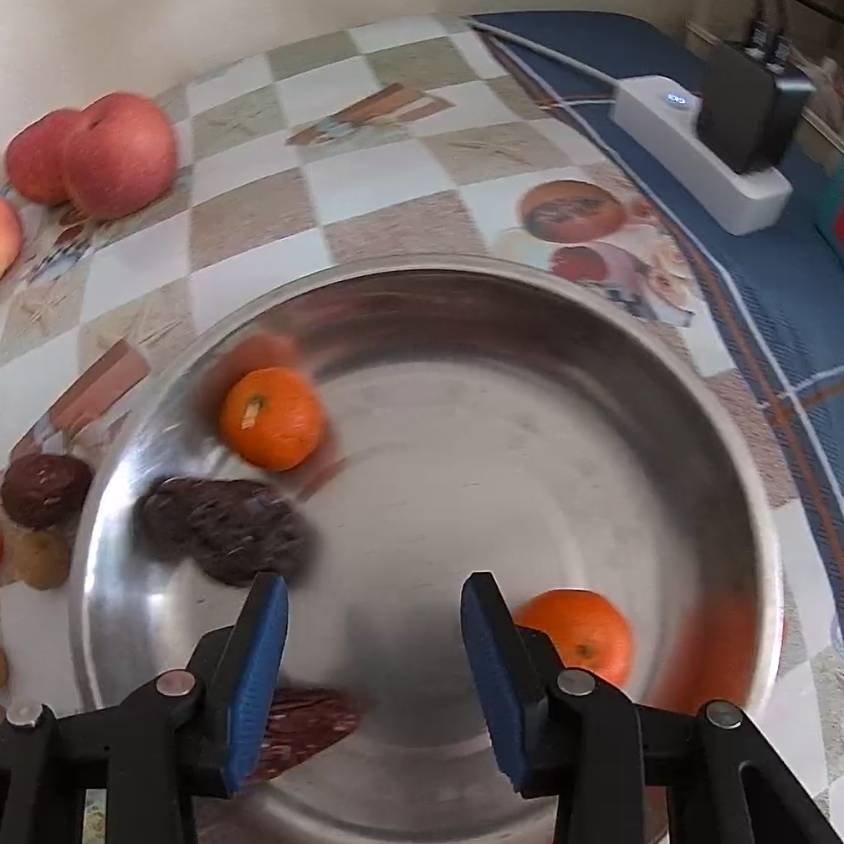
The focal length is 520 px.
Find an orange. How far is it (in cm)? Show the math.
Location: (272, 418)
Endpoints: (237, 382), (309, 454)
Apparent size = sqrt((309 - 237)^2 + (454 - 382)^2) = 102 px
True size: about 3.5 cm
Distance from the camera = focal length * true size / apparent size = 520 * 3.5 / 102 = 17.8 cm
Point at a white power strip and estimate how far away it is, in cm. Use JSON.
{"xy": [653, 109], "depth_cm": 20.0}
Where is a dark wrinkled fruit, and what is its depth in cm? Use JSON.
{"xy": [44, 489], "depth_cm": 17.3}
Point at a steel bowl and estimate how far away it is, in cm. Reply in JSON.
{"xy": [514, 429], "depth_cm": 17.7}
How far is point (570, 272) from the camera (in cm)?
18.8
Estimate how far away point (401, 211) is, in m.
0.210
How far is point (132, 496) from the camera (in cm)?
16.7
